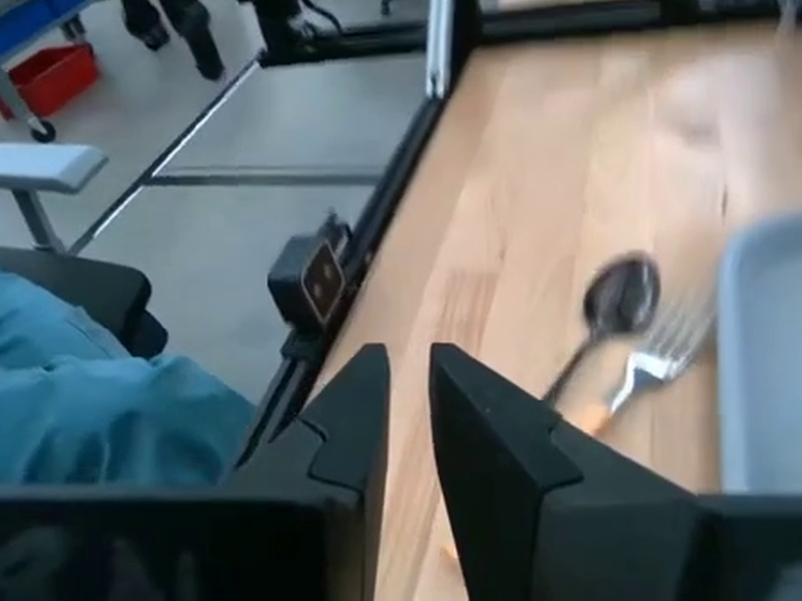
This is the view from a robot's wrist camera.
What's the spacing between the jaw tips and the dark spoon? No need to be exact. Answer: 11 inches.
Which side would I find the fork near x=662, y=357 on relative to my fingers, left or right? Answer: Right.
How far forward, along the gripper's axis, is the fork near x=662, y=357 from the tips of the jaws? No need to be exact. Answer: 7 inches.
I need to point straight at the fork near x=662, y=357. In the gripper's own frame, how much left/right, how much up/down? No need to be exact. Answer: 6 inches to the right and 4 inches down.
